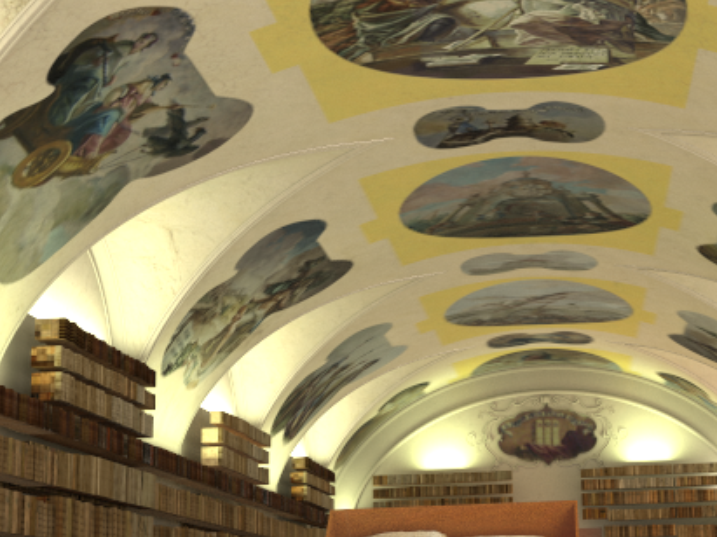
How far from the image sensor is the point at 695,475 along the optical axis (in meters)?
37.4

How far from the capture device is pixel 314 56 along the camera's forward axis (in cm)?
1650

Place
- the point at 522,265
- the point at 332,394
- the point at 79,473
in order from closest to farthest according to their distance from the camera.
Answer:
1. the point at 79,473
2. the point at 522,265
3. the point at 332,394

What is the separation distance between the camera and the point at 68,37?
45.9ft

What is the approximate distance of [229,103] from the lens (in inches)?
667

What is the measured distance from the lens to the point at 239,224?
20.8 m

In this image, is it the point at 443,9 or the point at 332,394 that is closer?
the point at 443,9

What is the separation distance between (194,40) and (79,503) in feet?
19.0

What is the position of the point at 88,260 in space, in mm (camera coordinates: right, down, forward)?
(-3492, -103, 20818)

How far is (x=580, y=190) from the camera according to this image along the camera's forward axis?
22.5 meters

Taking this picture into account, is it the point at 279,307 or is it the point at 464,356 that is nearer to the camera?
the point at 279,307

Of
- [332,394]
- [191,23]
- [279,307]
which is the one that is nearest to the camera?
[191,23]

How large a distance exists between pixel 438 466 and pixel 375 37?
2331 centimetres

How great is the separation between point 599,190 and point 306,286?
516cm

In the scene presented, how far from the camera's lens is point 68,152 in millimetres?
15831

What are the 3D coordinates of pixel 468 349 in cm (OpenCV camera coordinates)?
(250, 184, 3505)

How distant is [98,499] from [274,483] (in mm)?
13170

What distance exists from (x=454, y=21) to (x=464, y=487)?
74.5 ft

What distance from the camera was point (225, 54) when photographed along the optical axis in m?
15.8

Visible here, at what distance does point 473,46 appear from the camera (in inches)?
664

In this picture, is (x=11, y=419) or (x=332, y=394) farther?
(x=332, y=394)

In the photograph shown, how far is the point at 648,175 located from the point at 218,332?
6971mm

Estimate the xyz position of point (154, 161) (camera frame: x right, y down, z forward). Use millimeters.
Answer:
(-2198, -1171, 17291)
